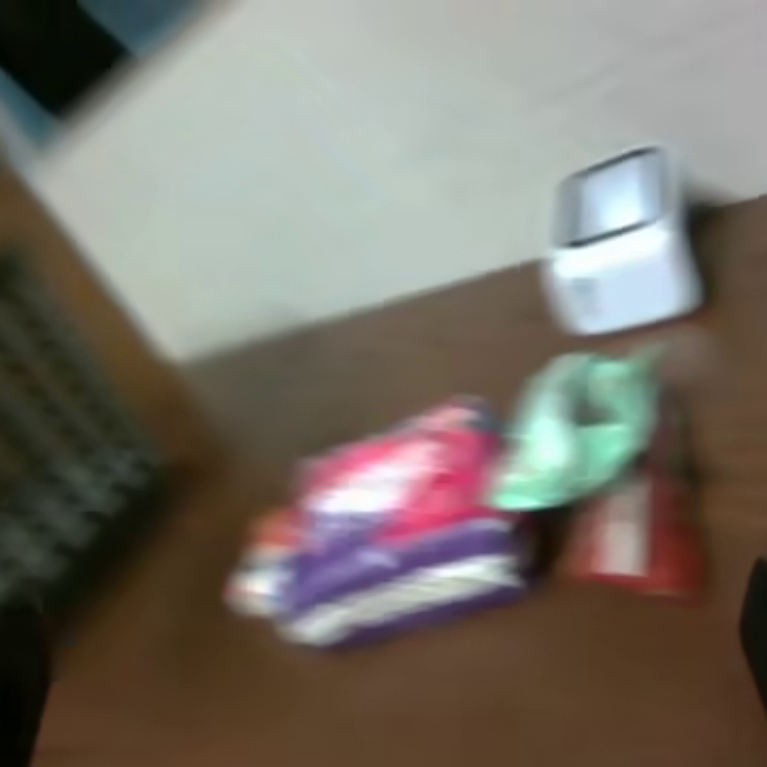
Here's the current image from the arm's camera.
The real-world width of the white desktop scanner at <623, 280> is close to 9.0 cm.
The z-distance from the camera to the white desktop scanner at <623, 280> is 46.5 cm.
